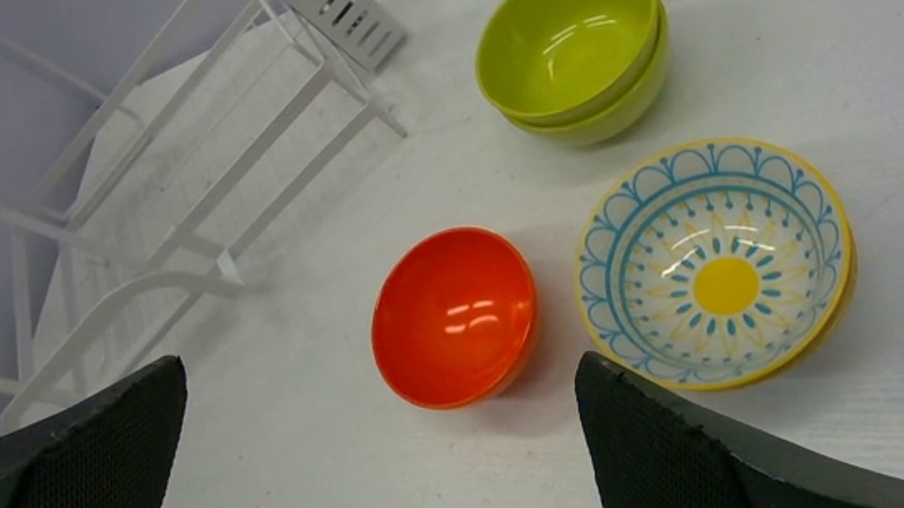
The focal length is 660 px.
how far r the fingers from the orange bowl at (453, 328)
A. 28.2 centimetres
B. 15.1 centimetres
A

